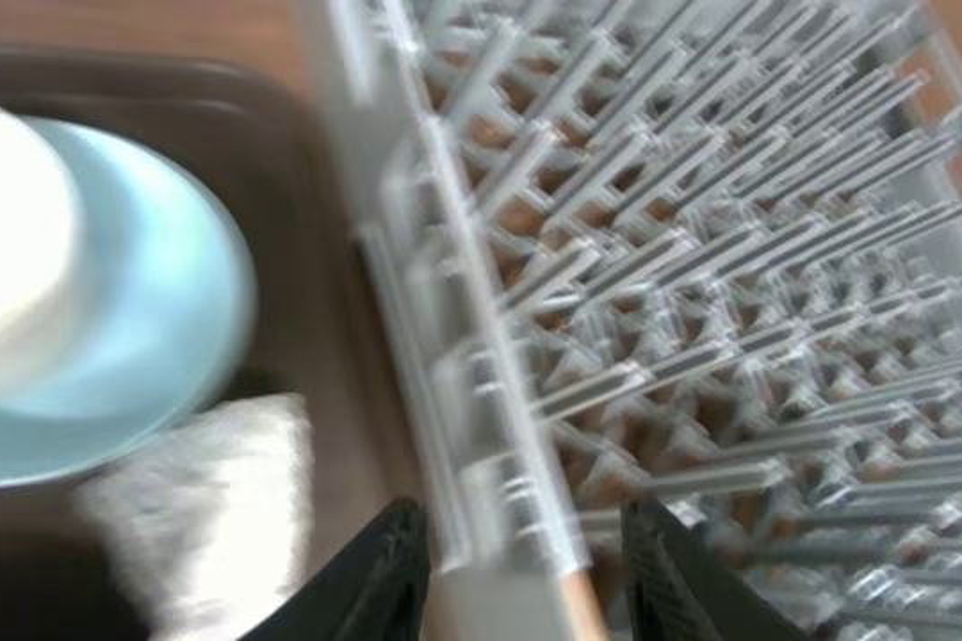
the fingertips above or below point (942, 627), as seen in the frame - above
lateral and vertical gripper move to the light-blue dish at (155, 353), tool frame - left: 0.133 metres and down: 0.031 metres
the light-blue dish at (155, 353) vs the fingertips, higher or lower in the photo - higher
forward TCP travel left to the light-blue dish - 0.113 metres
